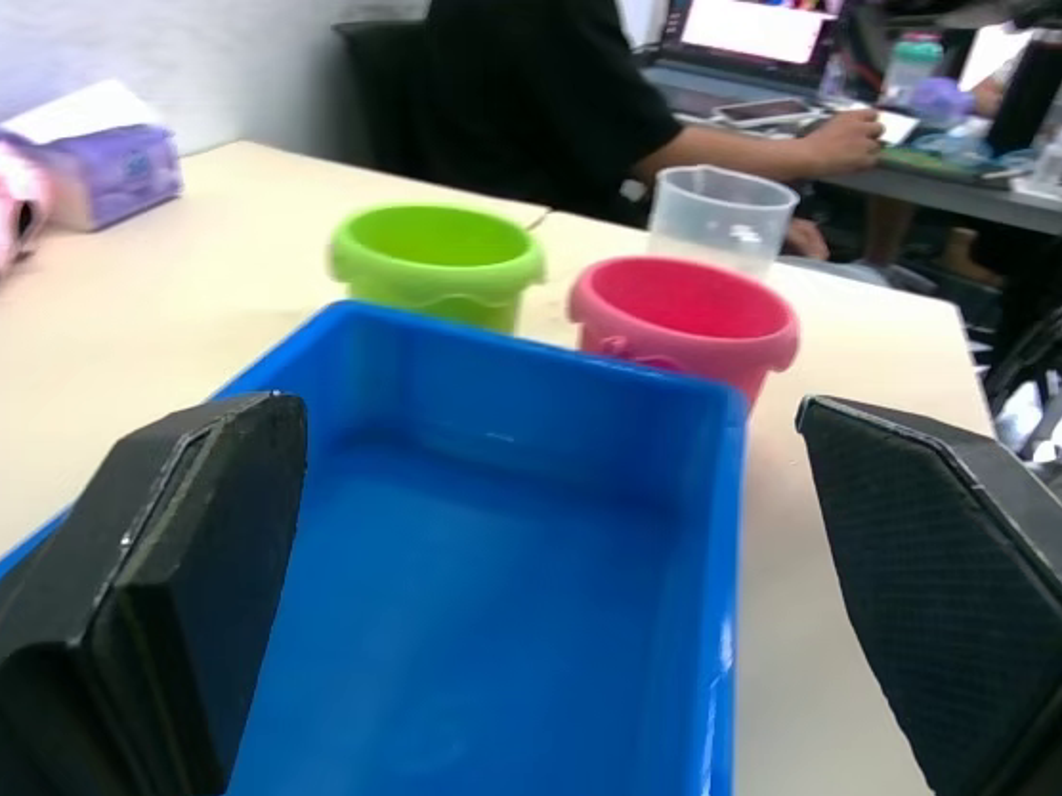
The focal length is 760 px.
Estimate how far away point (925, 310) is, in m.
0.674
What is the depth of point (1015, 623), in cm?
6.1
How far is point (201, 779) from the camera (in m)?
0.069
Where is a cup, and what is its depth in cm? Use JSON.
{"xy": [724, 218], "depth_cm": 49.9}
